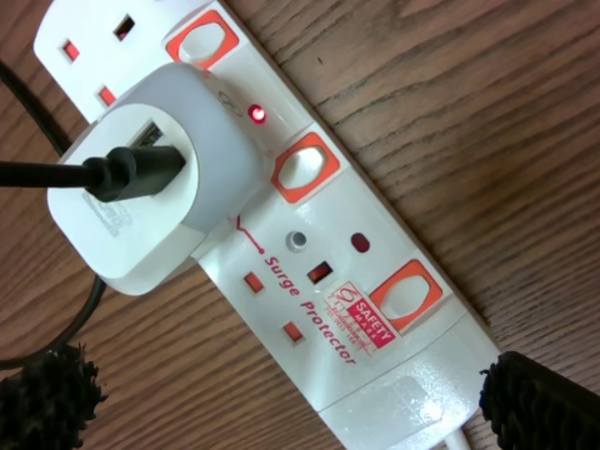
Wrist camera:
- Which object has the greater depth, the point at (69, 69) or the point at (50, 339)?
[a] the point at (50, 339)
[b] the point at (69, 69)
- [a] the point at (50, 339)
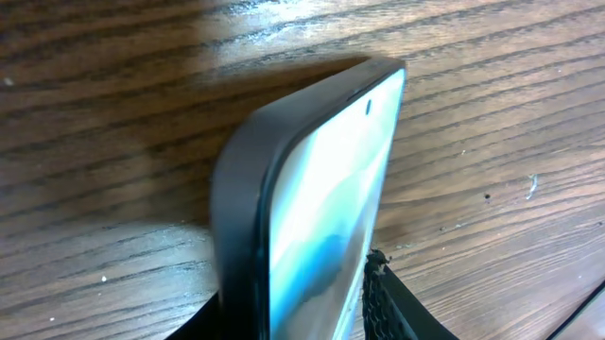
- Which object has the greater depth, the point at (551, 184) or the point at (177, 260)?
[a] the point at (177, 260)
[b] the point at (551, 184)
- [b] the point at (551, 184)
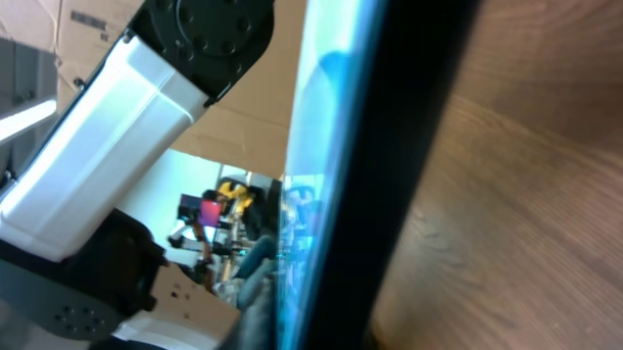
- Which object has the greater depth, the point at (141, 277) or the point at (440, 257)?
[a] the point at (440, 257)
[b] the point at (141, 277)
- [a] the point at (440, 257)
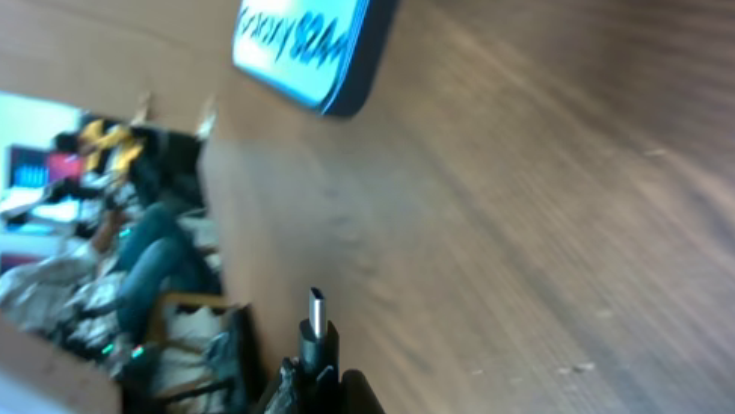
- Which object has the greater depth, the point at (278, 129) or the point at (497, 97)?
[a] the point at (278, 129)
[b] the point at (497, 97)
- [a] the point at (278, 129)
